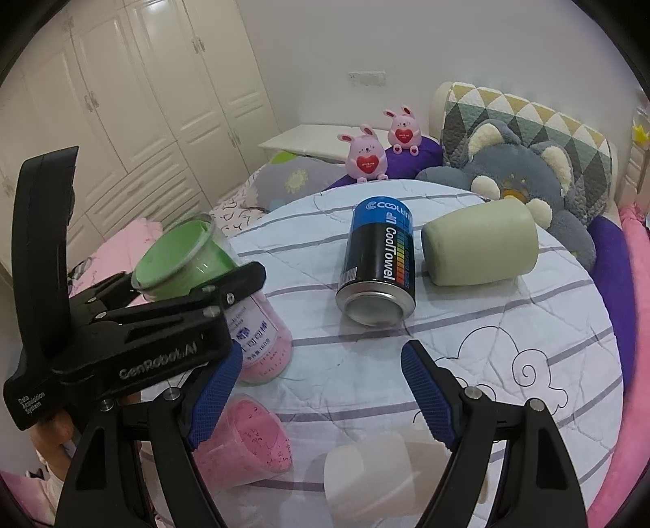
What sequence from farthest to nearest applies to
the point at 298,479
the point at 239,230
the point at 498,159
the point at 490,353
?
the point at 239,230 → the point at 498,159 → the point at 490,353 → the point at 298,479

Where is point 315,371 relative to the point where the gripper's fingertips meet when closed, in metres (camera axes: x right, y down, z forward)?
(-0.006, 0.041, 0.069)

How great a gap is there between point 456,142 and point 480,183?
0.224m

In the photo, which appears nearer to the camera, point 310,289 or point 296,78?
point 310,289

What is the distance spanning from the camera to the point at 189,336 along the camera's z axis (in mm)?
83

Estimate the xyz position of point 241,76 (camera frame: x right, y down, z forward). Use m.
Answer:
(-0.568, -1.433, 1.289)

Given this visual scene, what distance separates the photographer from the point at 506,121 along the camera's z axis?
52.2cm

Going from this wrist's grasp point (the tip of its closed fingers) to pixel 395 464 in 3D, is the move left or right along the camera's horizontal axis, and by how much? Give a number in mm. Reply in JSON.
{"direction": "right", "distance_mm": 36}

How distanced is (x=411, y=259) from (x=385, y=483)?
0.163 m

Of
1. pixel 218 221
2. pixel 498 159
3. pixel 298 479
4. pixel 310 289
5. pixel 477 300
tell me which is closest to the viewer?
pixel 298 479

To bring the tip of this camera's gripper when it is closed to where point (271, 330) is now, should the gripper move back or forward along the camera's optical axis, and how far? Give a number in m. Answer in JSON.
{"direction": "forward", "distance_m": 0.047}

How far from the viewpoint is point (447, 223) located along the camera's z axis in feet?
0.633

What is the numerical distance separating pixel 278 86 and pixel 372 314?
184.1 cm

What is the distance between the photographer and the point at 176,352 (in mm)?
80

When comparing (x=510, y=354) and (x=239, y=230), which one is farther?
(x=239, y=230)

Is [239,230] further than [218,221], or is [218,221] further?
[218,221]

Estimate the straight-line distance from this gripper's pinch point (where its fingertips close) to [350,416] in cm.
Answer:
8.1

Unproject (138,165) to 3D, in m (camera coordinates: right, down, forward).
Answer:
(-1.161, -0.714, 1.153)

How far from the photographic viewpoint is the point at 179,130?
1234mm

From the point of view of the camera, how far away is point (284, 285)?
0.265 metres

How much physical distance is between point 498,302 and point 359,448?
7.03 inches

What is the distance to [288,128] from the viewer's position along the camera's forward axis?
1.644m

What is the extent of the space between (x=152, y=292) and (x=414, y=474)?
0.164 m

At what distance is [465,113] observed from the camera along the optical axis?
2.028ft

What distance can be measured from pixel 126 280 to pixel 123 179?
1611 mm

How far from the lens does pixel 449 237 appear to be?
0.614 ft

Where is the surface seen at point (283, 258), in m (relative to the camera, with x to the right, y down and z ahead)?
(-0.045, -0.022, 0.292)
